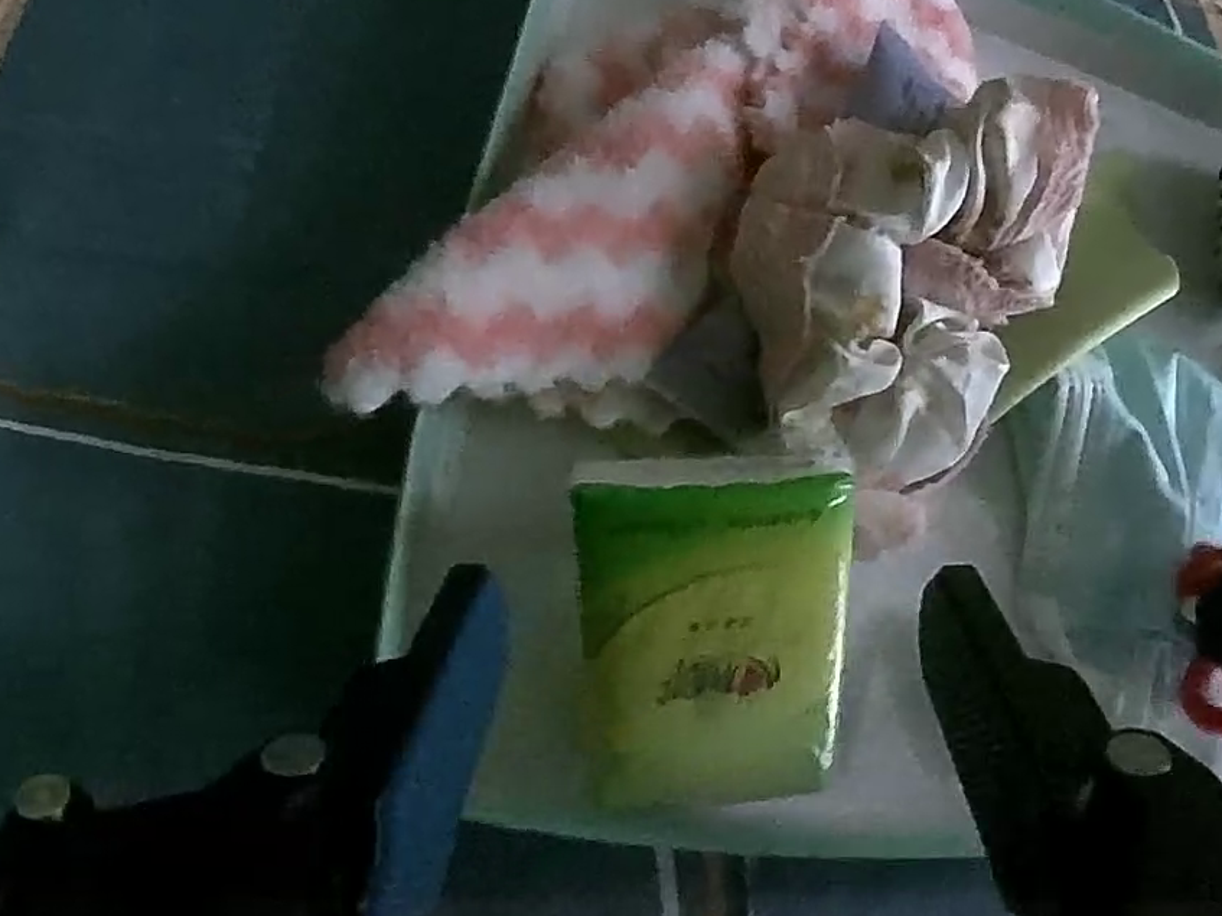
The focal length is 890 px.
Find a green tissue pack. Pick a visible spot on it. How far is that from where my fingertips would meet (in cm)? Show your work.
Where the fingertips would meet: at (705, 589), depth ≈ 13.1 cm
Green tissue pack: at (707, 567), depth ≈ 14.0 cm
Forward = object depth - fingertip depth = 14.0 - 13.1 = 0.9 cm
Right of the fingertips ≈ 0.0 cm
Down from the fingertips ≈ -0.1 cm
Straight-line distance = √(forward² + right² + down²) = √(0.9² + 0.0² + (-0.1)²) = 0.9 cm
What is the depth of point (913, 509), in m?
0.17
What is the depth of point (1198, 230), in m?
0.25
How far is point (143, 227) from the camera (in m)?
0.18
